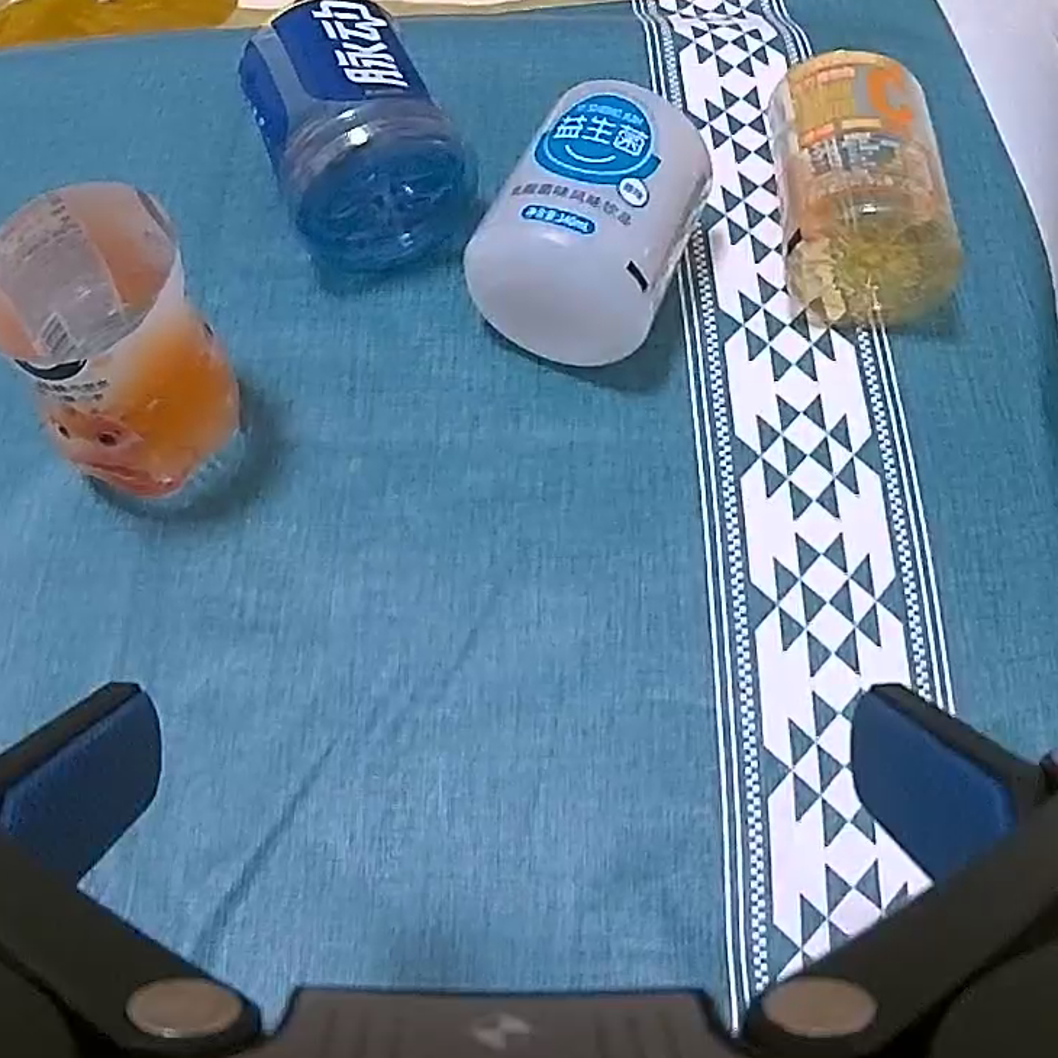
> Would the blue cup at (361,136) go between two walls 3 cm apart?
No.
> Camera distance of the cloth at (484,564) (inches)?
12.4 in.
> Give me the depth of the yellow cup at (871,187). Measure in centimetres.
31.4 cm.
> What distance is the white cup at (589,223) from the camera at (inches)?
12.0 in.
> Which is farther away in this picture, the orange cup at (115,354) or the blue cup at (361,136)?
The blue cup.
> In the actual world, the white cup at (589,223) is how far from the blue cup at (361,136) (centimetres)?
7.9 cm.
